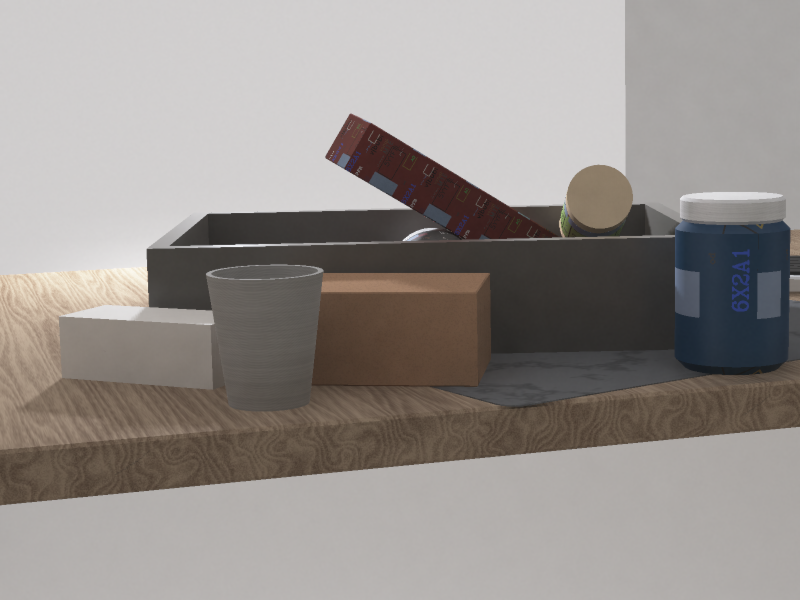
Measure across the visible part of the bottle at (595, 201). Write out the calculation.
Real span ≈ 4.8 cm
Edge pixels: (565, 201), (632, 201)
Span in the image = 632 - 565 = 67 px
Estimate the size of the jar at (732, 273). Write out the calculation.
Real span ≈ 11.1 cm
Edge pixels: (732, 192), (732, 374)
Span in the image = 374 - 192 = 182 px
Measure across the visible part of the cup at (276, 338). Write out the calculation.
Real span ≈ 5.5 cm
Edge pixels: (217, 338), (315, 338)
Span in the image = 315 - 217 = 98 px
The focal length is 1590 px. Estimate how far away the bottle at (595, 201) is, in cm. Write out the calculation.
Depth = focal length × real span / span in the image = 1590 × 4.8 / 67 = 113.9 cm
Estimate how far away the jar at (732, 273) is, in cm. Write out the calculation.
Depth = focal length × real span / span in the image = 1590 × 11.1 / 182 = 97.0 cm
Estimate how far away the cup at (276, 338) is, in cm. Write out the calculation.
Depth = focal length × real span / span in the image = 1590 × 5.5 / 98 = 89.2 cm
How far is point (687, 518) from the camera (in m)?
3.457
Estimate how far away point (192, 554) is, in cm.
327.6
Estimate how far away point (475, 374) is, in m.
0.948
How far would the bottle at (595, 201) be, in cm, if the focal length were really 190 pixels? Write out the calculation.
Depth = focal length × real span / span in the image = 190 × 4.8 / 67 = 13.6 cm
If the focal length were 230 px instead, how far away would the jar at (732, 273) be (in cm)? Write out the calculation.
Depth = focal length × real span / span in the image = 230 × 11.1 / 182 = 14.0 cm
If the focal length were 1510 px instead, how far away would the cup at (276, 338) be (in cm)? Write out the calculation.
Depth = focal length × real span / span in the image = 1510 × 5.5 / 98 = 84.7 cm
